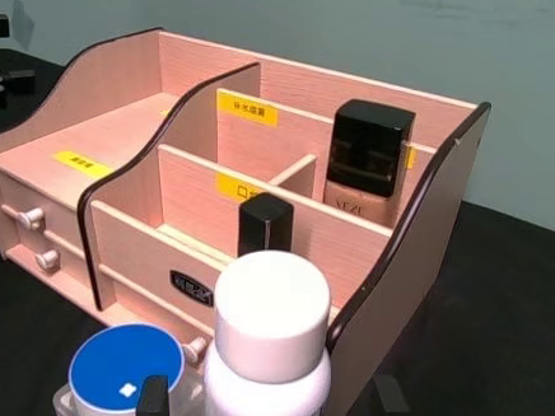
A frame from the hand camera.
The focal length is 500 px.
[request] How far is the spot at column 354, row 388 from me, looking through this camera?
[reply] 27.0 cm
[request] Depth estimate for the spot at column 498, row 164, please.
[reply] 46.6 cm
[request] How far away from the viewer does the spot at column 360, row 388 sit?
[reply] 28.5 cm
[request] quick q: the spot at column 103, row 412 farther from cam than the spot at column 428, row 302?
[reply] no
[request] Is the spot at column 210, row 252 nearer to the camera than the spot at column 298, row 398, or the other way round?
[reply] the spot at column 298, row 398
